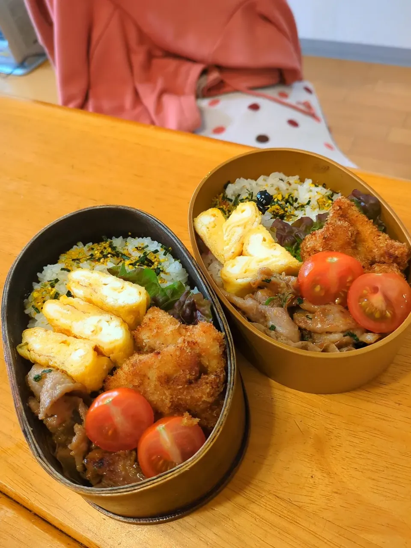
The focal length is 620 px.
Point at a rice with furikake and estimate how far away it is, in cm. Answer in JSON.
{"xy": [119, 264], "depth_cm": 35.8}
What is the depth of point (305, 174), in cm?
39.0
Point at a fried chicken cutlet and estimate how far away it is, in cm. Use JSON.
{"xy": [176, 367], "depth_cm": 28.4}
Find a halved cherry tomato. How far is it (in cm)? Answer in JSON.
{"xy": [118, 419], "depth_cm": 27.4}
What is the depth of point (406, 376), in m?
0.323
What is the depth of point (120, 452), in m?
0.280
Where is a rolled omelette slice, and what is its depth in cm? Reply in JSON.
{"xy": [66, 355], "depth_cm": 29.2}
